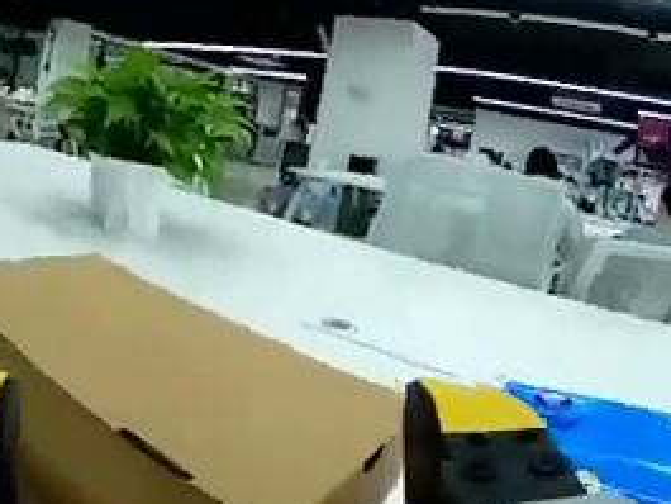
### which is nearer, the spot at (236, 246) or the spot at (535, 49)
the spot at (236, 246)

### please estimate depth for the spot at (1, 62)
roughly 14.5 ft

### What's the z-distance of the spot at (231, 46) from the camera?
roughly 16.4 ft

